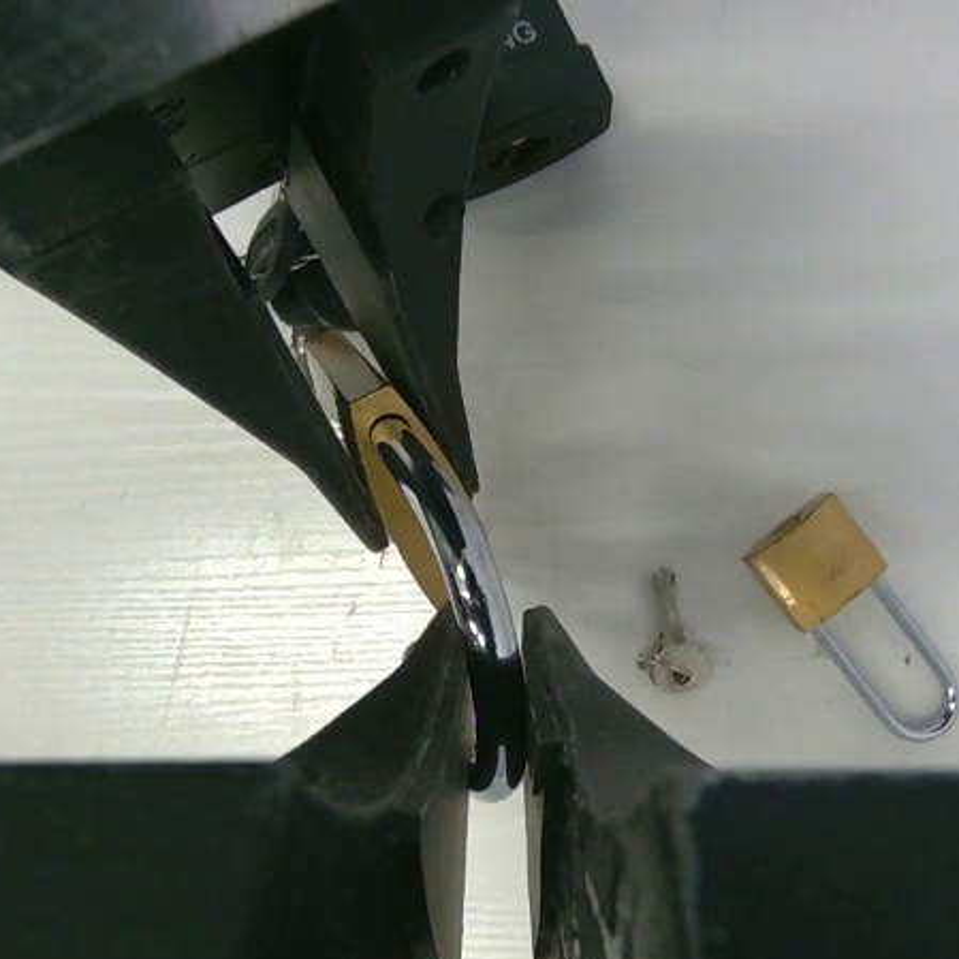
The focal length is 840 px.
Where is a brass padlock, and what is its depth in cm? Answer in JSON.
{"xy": [816, 560], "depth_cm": 22.3}
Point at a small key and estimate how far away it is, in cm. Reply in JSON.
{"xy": [673, 663], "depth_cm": 23.3}
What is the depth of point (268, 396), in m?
0.137
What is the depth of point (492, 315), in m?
0.241
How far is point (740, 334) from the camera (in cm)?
23.8
